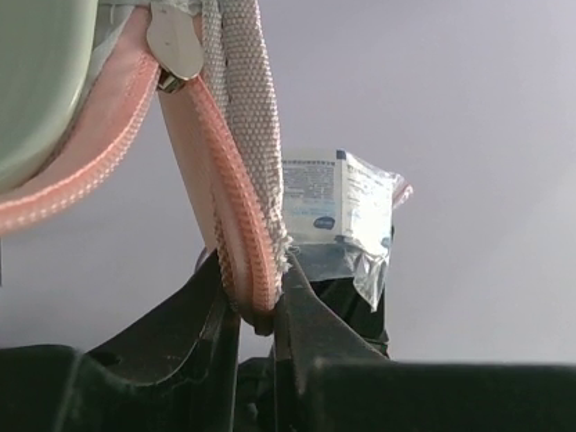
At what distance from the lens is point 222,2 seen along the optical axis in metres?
0.101

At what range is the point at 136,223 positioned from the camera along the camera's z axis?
2.253 feet

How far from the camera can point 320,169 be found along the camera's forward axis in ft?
0.950

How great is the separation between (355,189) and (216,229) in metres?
0.194

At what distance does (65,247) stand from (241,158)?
635 millimetres

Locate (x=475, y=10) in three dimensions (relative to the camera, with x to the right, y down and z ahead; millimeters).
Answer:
(242, -266, 692)

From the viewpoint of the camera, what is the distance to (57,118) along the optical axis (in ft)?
0.268

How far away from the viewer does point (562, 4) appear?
71.7 cm

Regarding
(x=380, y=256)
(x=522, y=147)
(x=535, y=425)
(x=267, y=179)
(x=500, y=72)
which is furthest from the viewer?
(x=522, y=147)

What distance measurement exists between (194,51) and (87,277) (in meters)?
0.659

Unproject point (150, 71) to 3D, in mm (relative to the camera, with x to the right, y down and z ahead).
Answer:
(-24, -25, 92)

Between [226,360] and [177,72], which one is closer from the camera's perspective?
[177,72]

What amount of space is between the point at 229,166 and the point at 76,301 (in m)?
0.675

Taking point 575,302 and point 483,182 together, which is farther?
point 575,302

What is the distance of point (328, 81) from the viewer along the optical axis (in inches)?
26.95

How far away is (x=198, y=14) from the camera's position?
0.323 feet

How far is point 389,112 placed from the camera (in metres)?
0.719

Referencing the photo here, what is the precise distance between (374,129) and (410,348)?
0.369 metres

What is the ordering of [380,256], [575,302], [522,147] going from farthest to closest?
[575,302], [522,147], [380,256]

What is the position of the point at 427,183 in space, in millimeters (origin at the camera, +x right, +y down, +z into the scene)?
(196, -47, 771)

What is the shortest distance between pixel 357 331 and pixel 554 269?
0.652 metres

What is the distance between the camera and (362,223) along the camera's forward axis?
29.3cm

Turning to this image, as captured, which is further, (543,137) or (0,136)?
(543,137)
